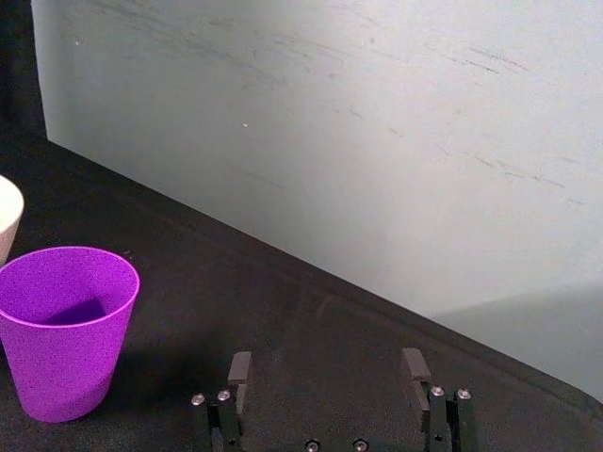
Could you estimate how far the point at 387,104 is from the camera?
62.8 centimetres

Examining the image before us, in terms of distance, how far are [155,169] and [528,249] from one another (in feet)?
2.498

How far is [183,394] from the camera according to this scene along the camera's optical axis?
0.259 metres

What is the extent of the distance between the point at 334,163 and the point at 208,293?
1.377 ft

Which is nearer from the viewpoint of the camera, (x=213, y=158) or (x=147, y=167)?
(x=213, y=158)

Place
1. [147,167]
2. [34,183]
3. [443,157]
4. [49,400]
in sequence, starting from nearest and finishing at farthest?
[49,400]
[34,183]
[443,157]
[147,167]

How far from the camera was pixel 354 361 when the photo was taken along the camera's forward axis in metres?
0.330

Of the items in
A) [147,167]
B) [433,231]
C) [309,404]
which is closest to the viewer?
[309,404]

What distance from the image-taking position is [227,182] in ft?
2.555

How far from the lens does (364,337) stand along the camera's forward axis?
0.355 metres

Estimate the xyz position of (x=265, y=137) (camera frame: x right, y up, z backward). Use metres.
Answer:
(-0.069, 0.171, -0.717)

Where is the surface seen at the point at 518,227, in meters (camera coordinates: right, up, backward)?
(0.375, -0.002, -0.635)

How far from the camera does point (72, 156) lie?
477mm

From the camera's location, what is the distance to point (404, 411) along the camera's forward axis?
0.303 meters

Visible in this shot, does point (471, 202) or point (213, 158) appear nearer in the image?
point (471, 202)

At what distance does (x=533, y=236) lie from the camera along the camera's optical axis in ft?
2.079

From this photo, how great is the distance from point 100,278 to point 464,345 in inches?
13.51

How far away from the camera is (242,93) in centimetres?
70.0

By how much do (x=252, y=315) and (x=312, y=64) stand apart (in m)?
0.479

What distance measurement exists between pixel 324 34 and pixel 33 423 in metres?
0.628

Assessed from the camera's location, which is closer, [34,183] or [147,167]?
[34,183]

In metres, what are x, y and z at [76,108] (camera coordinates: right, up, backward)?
(-0.509, 0.267, -0.834)

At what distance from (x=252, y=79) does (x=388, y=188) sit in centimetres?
32.3
